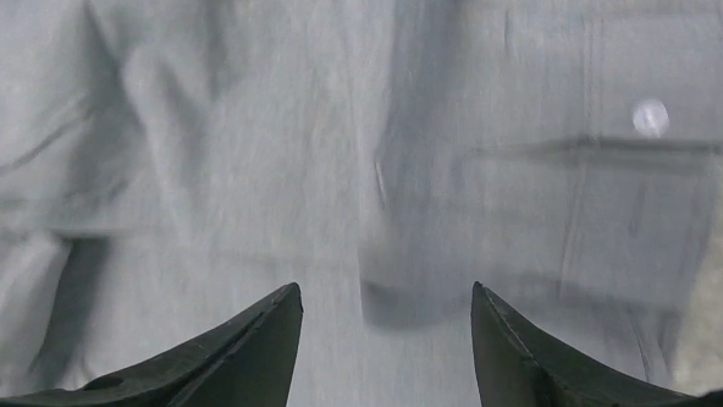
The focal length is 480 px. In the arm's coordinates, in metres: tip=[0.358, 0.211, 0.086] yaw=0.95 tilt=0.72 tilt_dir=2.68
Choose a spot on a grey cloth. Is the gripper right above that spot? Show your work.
Grey cloth: pixel (384, 127)
Spot straight below the gripper: (411, 253)
Error right in the picture: about -0.012 m
Error up in the picture: about 0.056 m
Picture right, in the arm's axes = (cos(yaw), sin(yaw)) = (cos(0.95), sin(0.95)) = (0.582, 0.813)
Picture up, in the arm's axes = (-sin(yaw), cos(yaw)) = (-0.813, 0.582)
Move = error right * picture right + error up * picture up = -0.012 * (0.582, 0.813) + 0.056 * (-0.813, 0.582) = (-0.053, 0.023) m
Target = tip + move = (0.358, 0.211) + (-0.053, 0.023) = (0.305, 0.234) m
Distance to move = sqrt((-0.053)^2 + 0.023^2) = 0.058 m
Lined up (within 0.02 m)? 0.058 >= 0.02, so no
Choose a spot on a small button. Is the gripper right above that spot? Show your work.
Small button: pixel (650, 119)
Spot straight below the gripper: (411, 253)
Error right in the picture: about 0.098 m
Error up in the picture: about 0.059 m
Picture right, in the arm's axes = (cos(yaw), sin(yaw)) = (cos(0.95), sin(0.95)) = (0.582, 0.813)
Picture up, in the arm's axes = (-sin(yaw), cos(yaw)) = (-0.813, 0.582)
Move = error right * picture right + error up * picture up = 0.098 * (0.582, 0.813) + 0.059 * (-0.813, 0.582) = (0.009, 0.114) m
Target = tip + move = (0.358, 0.211) + (0.009, 0.114) = (0.367, 0.325) m
Distance to move = sqrt(0.009^2 + 0.114^2) = 0.114 m
Lined up (within 0.02 m)? 0.114 >= 0.02, so no
